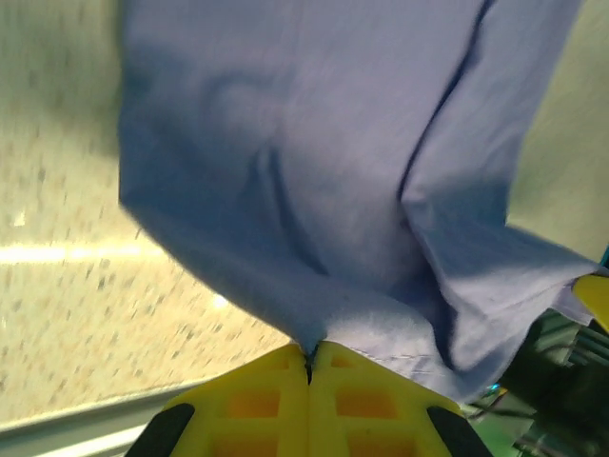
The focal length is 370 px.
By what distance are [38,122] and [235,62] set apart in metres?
0.080

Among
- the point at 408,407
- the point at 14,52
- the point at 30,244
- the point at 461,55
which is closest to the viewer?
the point at 408,407

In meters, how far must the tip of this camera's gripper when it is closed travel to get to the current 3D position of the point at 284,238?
0.119

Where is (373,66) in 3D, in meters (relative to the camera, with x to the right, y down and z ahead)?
(0.039, -0.090, 0.206)

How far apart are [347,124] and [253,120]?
0.059m

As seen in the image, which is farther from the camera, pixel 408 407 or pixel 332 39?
pixel 332 39

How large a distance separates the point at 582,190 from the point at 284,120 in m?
0.424

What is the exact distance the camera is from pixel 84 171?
14.9 cm

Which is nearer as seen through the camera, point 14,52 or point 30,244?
point 14,52

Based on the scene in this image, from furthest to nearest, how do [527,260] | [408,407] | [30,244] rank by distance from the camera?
[527,260] → [30,244] → [408,407]

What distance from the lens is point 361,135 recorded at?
0.716ft

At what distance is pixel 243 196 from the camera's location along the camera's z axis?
18.6 centimetres

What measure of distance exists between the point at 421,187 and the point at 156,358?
20.1cm

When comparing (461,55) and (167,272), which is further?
(461,55)

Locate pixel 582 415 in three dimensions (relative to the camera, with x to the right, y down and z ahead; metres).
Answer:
(0.267, 0.180, 0.352)

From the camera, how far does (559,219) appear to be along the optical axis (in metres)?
0.432

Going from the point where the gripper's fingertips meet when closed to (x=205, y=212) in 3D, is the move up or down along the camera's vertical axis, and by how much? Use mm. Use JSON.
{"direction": "up", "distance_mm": 41}

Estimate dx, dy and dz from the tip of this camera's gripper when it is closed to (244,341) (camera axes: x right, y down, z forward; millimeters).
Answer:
(-39, 36, 135)

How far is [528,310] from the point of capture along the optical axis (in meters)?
0.263

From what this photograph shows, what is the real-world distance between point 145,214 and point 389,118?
15.1 cm

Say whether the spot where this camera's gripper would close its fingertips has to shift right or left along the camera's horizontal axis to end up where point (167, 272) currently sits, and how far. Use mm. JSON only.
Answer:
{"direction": "left", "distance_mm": 69}

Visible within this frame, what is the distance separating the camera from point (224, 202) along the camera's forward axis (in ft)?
0.584

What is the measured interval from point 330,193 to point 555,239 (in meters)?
0.367

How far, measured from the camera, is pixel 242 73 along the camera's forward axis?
0.545 ft

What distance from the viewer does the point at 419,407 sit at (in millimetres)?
61

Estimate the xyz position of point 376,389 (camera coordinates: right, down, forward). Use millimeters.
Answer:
(13, 30, 69)

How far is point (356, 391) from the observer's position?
6.9cm
